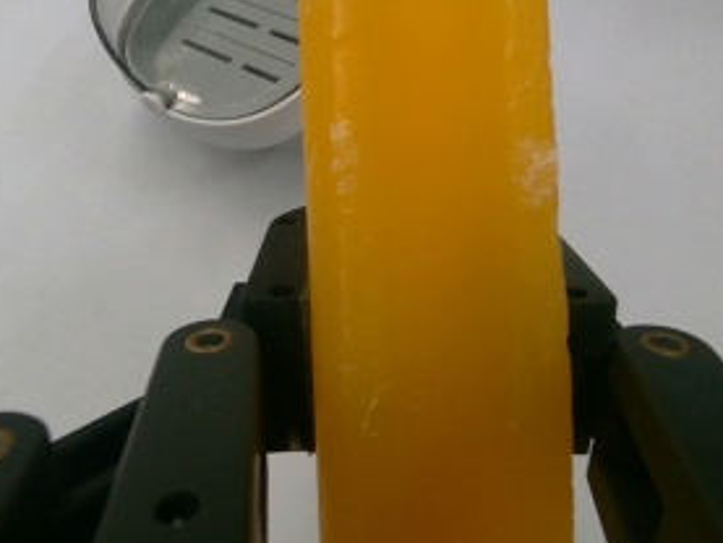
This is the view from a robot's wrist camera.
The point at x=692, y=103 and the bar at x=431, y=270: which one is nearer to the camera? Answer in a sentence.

From the camera's viewpoint, the closer of the point at x=692, y=103 and the bar at x=431, y=270 is the bar at x=431, y=270.

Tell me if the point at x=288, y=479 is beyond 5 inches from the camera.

yep

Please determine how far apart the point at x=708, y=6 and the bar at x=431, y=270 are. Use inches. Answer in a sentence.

The point at x=708, y=6 and the bar at x=431, y=270 are 9.8 inches apart.

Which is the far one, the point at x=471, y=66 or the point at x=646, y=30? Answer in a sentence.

Of the point at x=471, y=66 and the point at x=646, y=30, the one with the larger depth is the point at x=646, y=30.

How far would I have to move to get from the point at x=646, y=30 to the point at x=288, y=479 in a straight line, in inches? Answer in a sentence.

The distance of the point at x=646, y=30 from the point at x=288, y=479 is about 9.3 inches.

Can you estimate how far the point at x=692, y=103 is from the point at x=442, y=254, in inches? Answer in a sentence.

The 3D distance between the point at x=442, y=254 and the point at x=692, y=103 comes to 8.5 inches.

